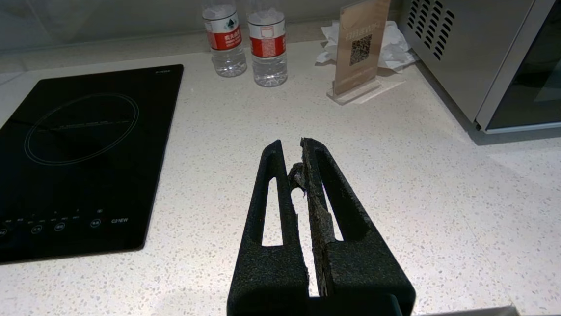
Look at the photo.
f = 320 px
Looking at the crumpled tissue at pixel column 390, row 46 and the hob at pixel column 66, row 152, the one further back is the crumpled tissue.
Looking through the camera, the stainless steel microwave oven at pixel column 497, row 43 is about 40.8 cm away.
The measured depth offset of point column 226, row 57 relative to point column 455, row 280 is 26.4 cm.
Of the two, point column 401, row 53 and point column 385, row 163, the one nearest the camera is point column 385, row 163.
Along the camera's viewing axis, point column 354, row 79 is 55.7 cm out.
